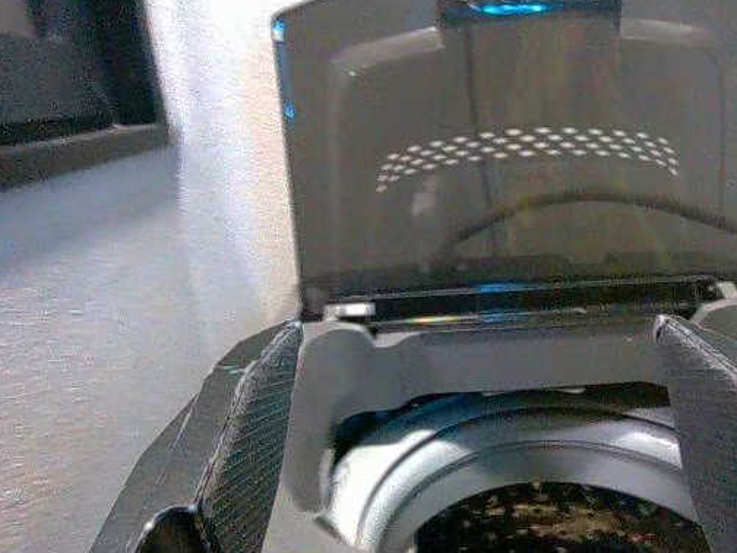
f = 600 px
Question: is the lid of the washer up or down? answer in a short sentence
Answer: the lid is up.

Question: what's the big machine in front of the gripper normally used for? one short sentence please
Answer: it's normally used for washing clothes.

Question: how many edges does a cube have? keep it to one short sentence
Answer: a cube has twelve edges.

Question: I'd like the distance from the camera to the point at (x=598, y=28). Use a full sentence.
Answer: Along the camera's viewing axis, the point at (x=598, y=28) is 47.3 cm out.

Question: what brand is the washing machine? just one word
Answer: unknown

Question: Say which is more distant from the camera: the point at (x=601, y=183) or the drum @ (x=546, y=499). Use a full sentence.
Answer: Looking at the point at (x=601, y=183) and the drum @ (x=546, y=499), the one further back is the drum @ (x=546, y=499).

